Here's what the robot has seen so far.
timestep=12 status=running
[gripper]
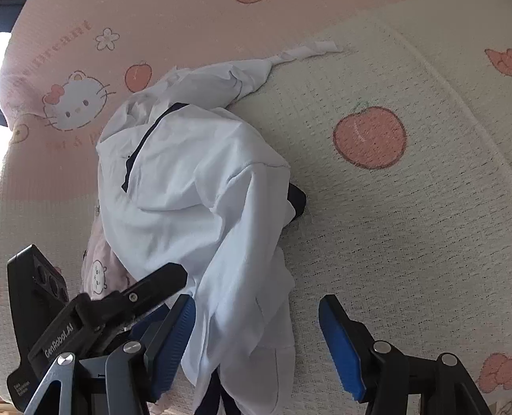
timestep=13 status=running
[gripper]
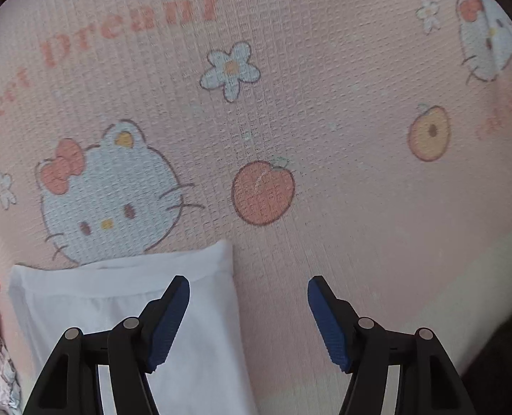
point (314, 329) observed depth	18.4 cm
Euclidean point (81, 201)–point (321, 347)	28.1 cm
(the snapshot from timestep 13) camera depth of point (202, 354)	16.3 cm
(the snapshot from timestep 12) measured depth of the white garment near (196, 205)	14.5 cm
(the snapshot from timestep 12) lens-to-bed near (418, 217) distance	14.5 cm
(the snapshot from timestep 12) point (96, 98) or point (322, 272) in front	point (322, 272)
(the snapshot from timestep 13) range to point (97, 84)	13.7 cm
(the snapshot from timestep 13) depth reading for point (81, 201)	17.4 cm
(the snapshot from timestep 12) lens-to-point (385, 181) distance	16.3 cm
